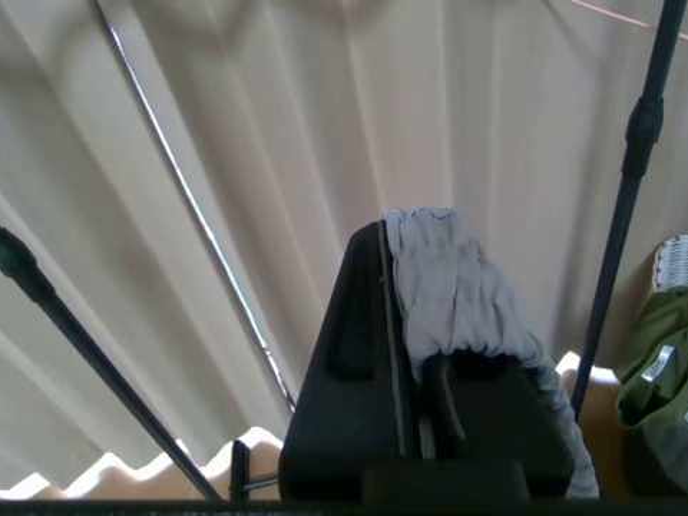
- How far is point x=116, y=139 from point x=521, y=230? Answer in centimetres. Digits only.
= 69.5
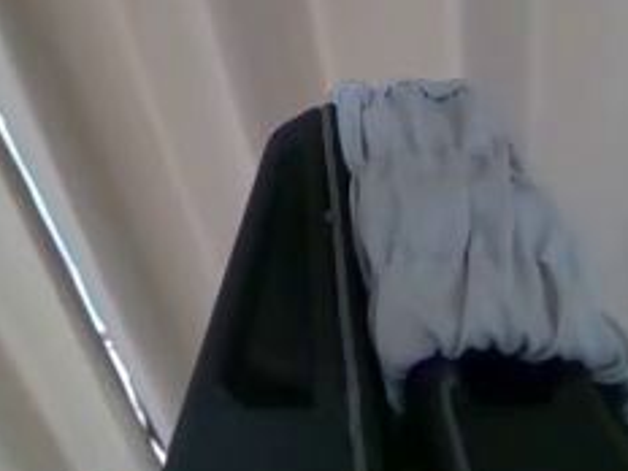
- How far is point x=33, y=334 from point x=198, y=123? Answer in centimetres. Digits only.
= 34.1
